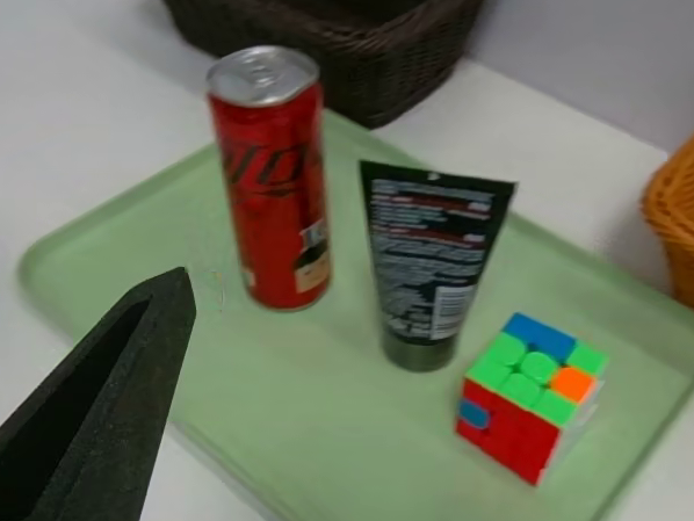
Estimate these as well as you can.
Does the can located at [265, 96] measure less than 2.4cm from side to side? Return JSON.

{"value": false}

Range to the multicoloured puzzle cube located at [533, 381]? Give it in centimetres. Return JSON.

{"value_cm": 37.3}

the depth at the black tube located at [435, 212]? Give it in centimetres. Return JSON.

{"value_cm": 37.3}

So how far is the black tube located at [435, 212] from the can located at [265, 96]? Give it in centimetres. Return JSON.

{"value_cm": 10.0}

Where along the depth axis is the can located at [265, 96], counting from the camera? Give it in centimetres. Return JSON.

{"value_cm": 36.5}

